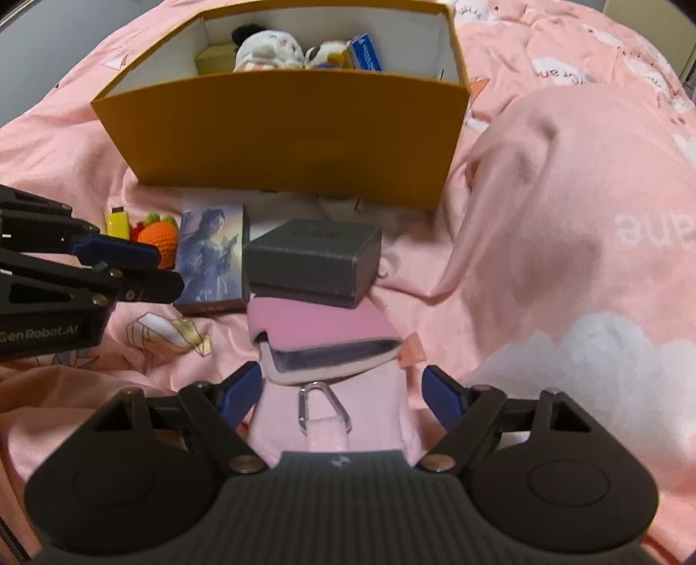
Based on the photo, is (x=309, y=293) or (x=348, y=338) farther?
(x=309, y=293)

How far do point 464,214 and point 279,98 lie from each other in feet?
0.55

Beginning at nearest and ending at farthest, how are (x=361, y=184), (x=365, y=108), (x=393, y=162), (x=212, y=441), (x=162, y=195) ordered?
1. (x=212, y=441)
2. (x=365, y=108)
3. (x=393, y=162)
4. (x=361, y=184)
5. (x=162, y=195)

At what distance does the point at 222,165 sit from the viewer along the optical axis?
0.24m

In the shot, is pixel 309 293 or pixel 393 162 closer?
pixel 309 293

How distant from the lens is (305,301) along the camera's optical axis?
0.20 metres

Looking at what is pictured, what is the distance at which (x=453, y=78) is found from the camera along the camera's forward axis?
0.20 m

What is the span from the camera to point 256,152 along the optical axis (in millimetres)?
227

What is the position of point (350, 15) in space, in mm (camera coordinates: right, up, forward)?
(8, 311, 267)

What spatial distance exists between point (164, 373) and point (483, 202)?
27.2cm

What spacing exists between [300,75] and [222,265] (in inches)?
5.75

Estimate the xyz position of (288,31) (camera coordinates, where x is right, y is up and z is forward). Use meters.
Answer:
(-0.066, 0.312, 0.294)

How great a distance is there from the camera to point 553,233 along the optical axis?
14.6 cm

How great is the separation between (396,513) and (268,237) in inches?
7.31

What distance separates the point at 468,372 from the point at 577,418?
145mm

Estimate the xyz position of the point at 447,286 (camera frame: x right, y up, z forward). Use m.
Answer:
(0.077, 0.004, 0.234)

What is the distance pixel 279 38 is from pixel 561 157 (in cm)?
30.9

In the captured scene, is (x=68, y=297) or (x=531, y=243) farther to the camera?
(x=531, y=243)

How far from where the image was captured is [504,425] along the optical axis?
0.07m

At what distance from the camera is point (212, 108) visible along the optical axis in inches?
7.40

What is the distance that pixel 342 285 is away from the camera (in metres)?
0.19

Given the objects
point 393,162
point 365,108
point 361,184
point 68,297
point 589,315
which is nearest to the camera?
point 68,297

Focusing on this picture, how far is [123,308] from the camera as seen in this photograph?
0.23 metres
